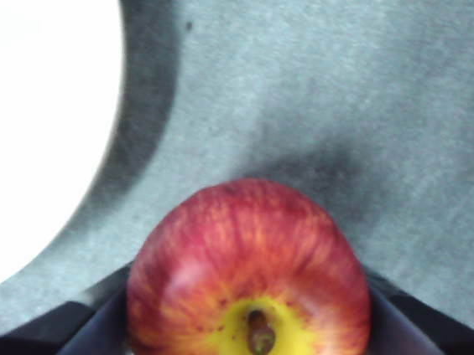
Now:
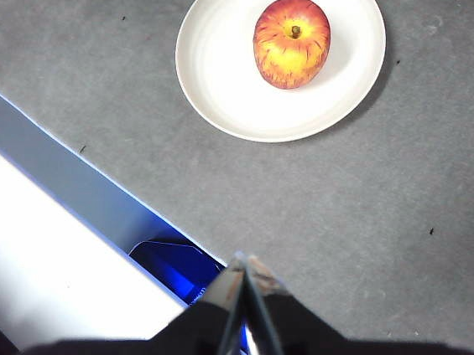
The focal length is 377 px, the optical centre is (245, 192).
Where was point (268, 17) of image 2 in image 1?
out of view
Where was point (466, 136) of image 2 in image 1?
[362, 178]
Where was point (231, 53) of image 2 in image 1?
out of view
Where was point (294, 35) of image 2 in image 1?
out of view
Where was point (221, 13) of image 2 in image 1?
out of view
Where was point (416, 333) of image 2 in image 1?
out of view
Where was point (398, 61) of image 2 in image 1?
[190, 27]
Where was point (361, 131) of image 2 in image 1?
[150, 211]
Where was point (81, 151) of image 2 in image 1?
out of view
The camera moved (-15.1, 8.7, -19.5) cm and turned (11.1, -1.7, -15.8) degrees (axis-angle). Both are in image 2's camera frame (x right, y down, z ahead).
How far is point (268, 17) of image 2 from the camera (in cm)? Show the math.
Same point in image 1: out of view, so can't triangulate
Estimated depth ≈ 32.3 cm
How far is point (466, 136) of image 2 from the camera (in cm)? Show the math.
Same point in image 1: (362, 178)
Lens distortion: small
Corrected for the turn = (362, 178) rotated by (-11.1, 1.7, 15.8) degrees = (366, 286)
Parallax in y = 286 - 136 = 150 px
Pixels from centre = 286 - 192 = 94 px
Depth = (focal length · move down - pixels from centre · move ahead) / parallax = (377 · 8.7 - 94 · (-19.5)) / 150 = (3279.9 - (-1833)) / 150 = 5112.9 / 150 = 34.1 cm
